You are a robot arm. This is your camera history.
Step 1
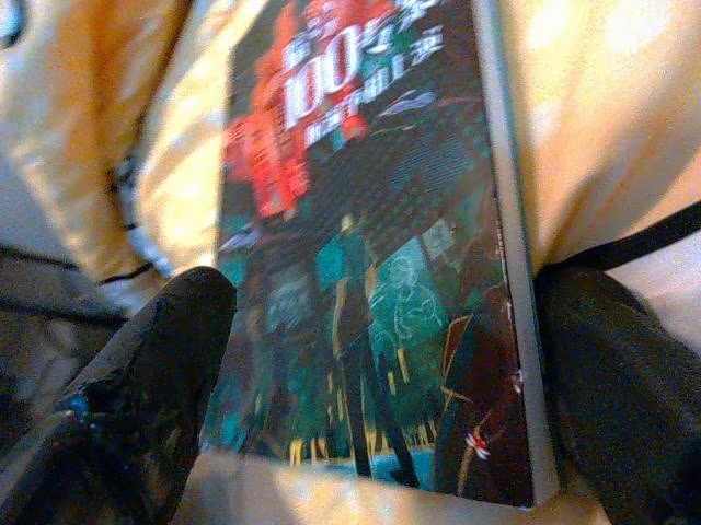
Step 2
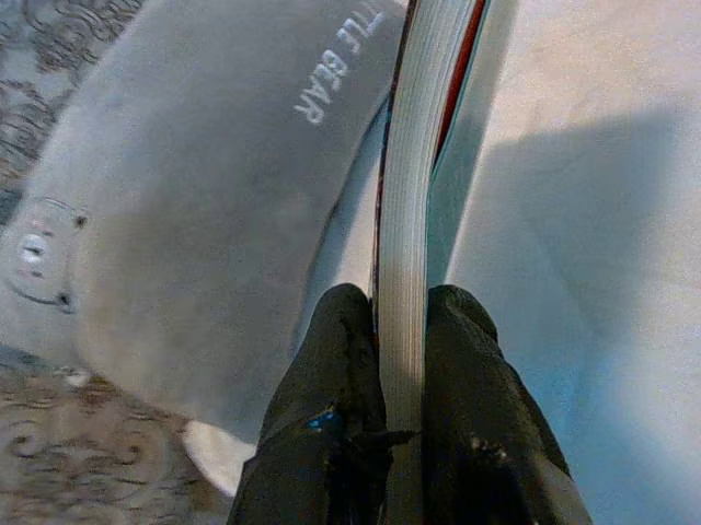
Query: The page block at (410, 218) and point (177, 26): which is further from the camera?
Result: point (177, 26)
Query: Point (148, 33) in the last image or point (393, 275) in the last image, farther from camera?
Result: point (148, 33) in the last image
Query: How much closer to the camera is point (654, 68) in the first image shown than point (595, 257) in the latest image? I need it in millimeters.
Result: 131
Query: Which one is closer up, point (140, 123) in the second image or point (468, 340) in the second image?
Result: point (468, 340) in the second image
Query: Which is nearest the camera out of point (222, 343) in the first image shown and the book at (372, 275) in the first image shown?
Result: point (222, 343) in the first image shown
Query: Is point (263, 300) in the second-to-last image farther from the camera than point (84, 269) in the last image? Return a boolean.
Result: false
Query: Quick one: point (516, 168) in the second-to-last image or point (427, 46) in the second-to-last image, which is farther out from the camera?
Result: point (427, 46) in the second-to-last image
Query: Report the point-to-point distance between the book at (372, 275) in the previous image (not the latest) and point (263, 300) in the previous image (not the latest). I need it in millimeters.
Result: 61
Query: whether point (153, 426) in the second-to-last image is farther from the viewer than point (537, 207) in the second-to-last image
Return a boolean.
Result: false
